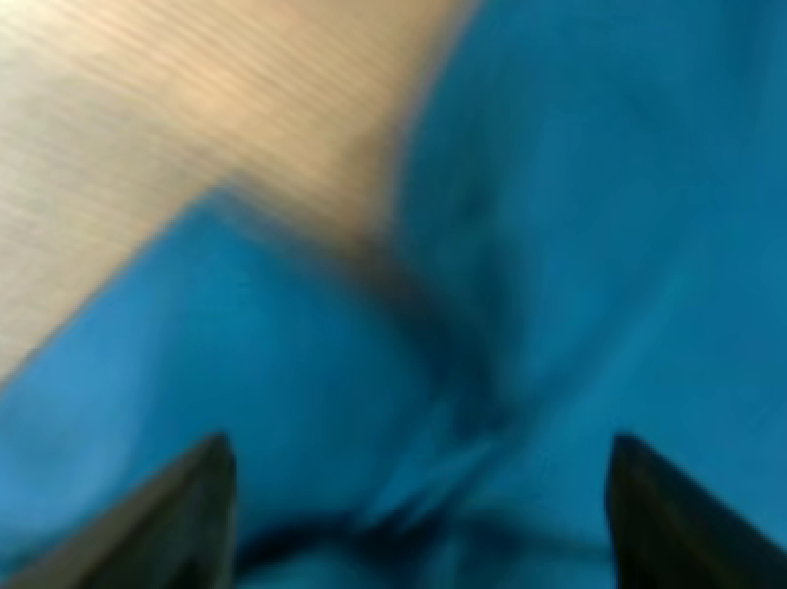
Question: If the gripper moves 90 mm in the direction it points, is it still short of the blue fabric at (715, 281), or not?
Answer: Yes.

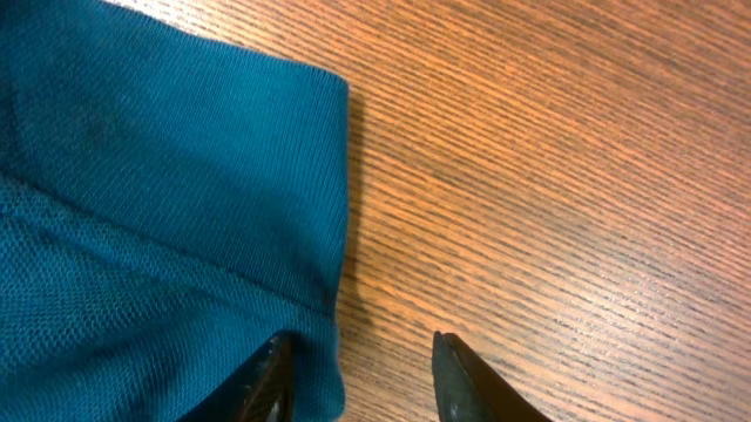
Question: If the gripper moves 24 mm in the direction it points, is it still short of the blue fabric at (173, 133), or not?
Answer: Yes.

